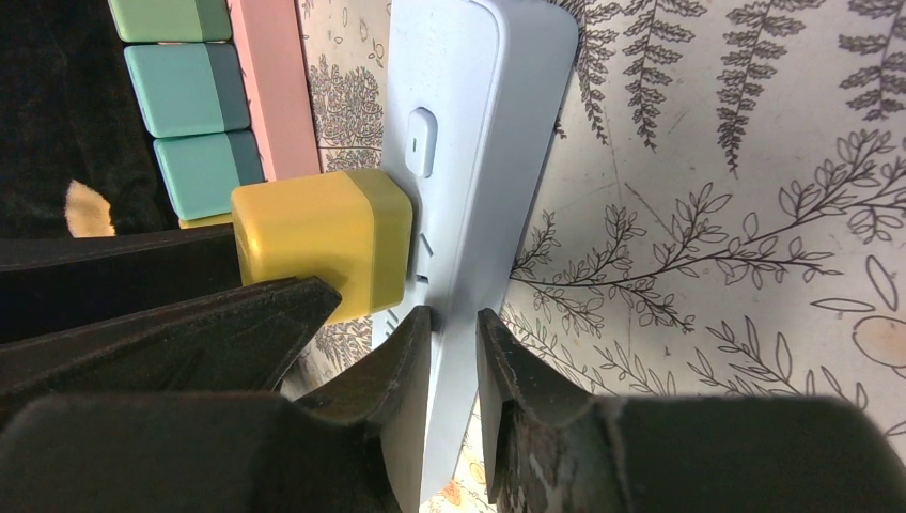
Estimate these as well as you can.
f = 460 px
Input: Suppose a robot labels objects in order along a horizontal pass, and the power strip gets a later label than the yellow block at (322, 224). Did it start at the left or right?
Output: left
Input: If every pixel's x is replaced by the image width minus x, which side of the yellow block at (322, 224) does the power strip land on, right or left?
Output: left
